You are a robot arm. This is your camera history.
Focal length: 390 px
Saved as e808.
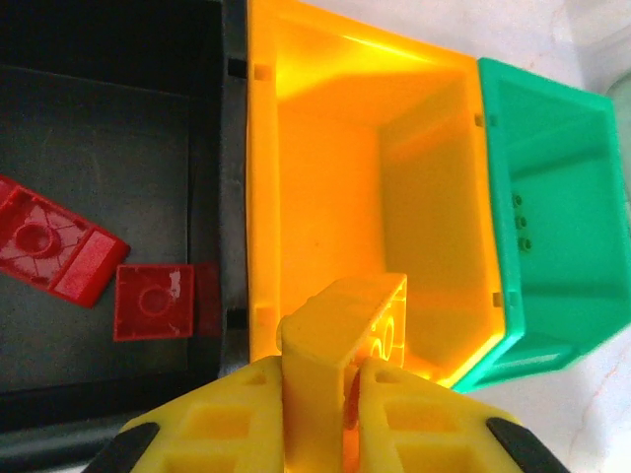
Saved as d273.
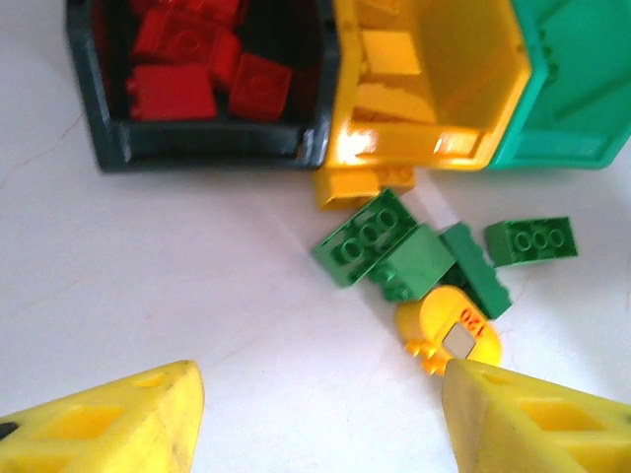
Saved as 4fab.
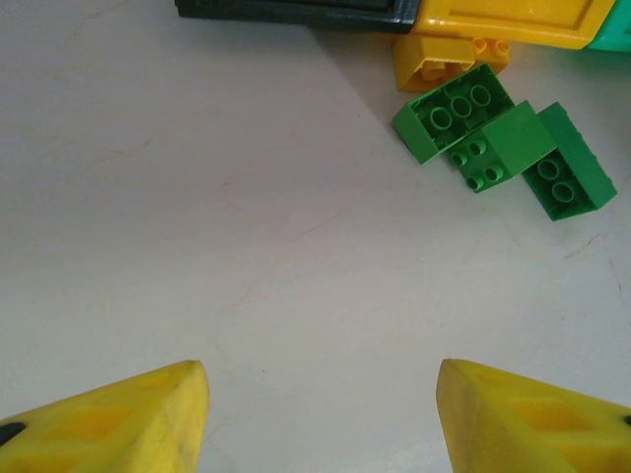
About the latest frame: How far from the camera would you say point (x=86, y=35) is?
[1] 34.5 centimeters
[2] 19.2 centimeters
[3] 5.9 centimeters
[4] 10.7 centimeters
[2] 19.2 centimeters
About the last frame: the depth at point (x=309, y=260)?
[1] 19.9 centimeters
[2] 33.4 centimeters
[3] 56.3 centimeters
[1] 19.9 centimeters
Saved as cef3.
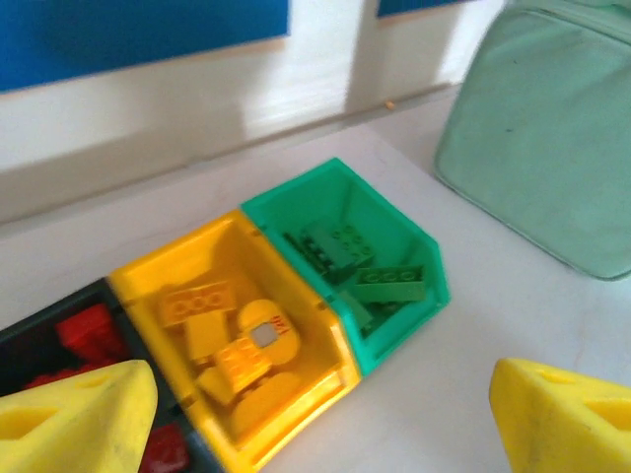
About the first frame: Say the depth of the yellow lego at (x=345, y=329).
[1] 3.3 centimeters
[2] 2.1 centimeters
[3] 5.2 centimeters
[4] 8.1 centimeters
[4] 8.1 centimeters
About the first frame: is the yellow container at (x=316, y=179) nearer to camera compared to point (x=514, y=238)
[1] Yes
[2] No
[2] No
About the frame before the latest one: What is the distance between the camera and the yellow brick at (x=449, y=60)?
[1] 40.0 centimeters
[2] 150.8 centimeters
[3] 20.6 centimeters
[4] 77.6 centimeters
[3] 20.6 centimeters
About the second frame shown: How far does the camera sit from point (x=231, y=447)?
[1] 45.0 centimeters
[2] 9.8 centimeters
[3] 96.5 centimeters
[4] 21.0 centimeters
[4] 21.0 centimeters
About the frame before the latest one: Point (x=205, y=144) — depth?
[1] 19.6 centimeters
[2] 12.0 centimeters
[1] 19.6 centimeters
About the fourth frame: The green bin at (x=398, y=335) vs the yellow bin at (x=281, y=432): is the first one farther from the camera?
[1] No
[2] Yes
[2] Yes
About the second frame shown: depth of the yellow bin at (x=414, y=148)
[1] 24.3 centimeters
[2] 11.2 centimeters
[1] 24.3 centimeters
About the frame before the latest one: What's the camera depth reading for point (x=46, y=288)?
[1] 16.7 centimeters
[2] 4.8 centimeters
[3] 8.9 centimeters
[1] 16.7 centimeters
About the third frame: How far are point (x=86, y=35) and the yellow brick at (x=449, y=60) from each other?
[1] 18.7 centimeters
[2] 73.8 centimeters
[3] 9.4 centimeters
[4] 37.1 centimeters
[1] 18.7 centimeters
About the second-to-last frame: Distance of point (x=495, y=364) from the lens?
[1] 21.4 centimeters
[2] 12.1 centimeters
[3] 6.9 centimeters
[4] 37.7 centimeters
[1] 21.4 centimeters
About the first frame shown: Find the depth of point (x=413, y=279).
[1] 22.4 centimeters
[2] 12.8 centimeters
[1] 22.4 centimeters
